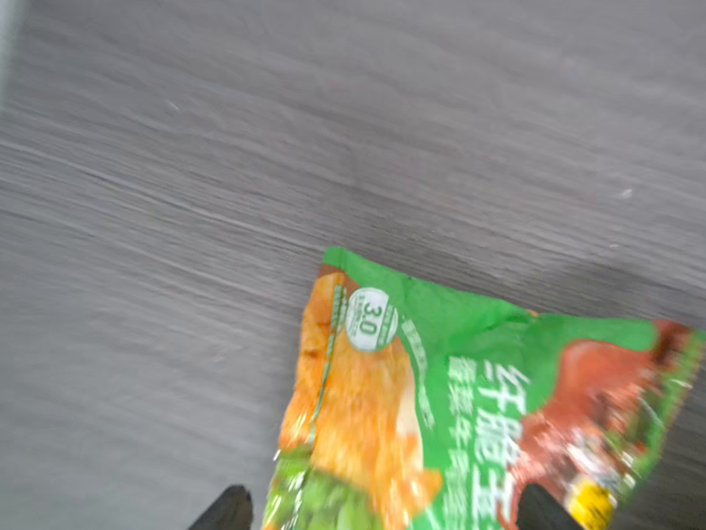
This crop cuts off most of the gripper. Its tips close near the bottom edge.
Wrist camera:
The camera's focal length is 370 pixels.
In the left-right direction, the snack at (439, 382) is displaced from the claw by 2.2 centimeters right.
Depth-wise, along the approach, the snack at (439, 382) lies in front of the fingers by 4.3 centimeters.
